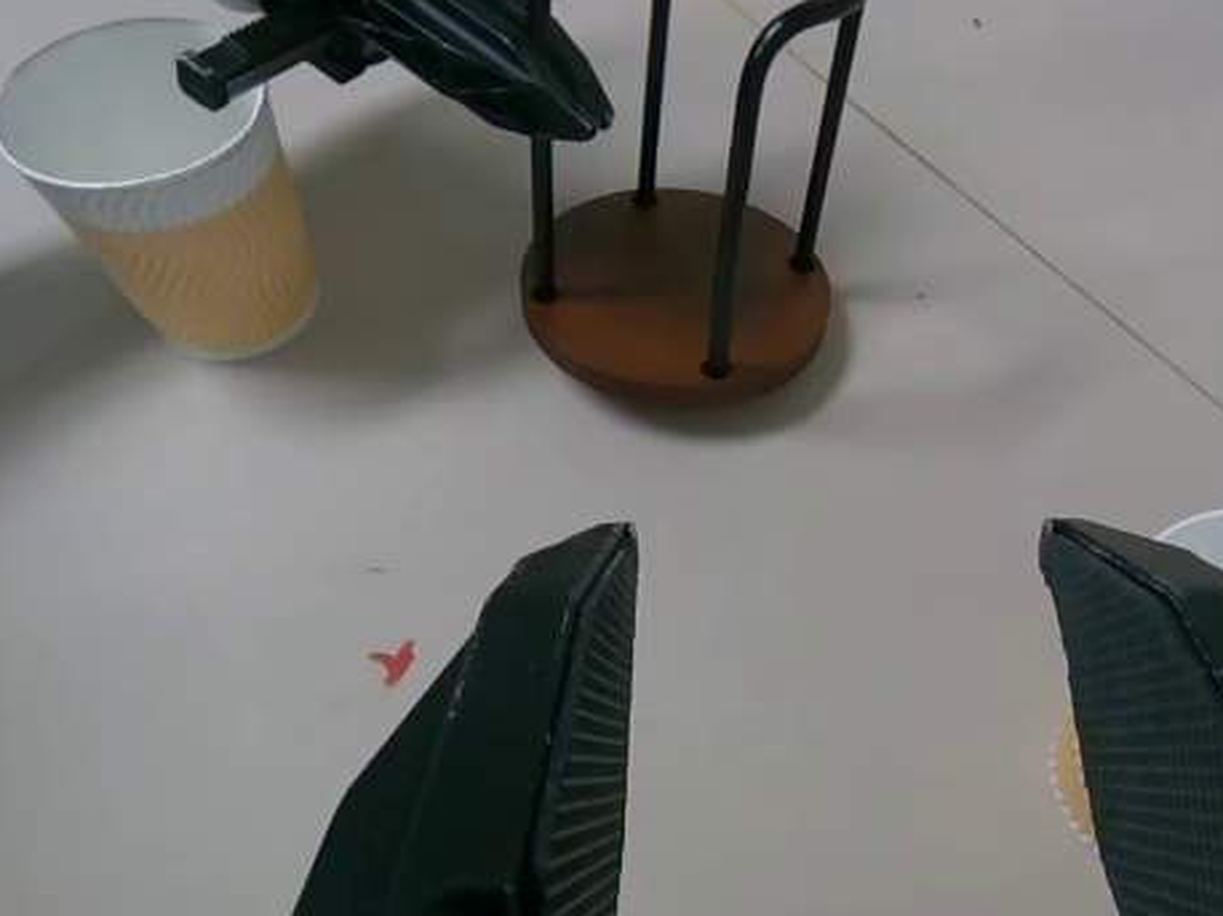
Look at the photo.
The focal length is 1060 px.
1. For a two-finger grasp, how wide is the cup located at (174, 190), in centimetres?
~6.6 cm
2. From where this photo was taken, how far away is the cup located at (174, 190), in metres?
~0.285 m
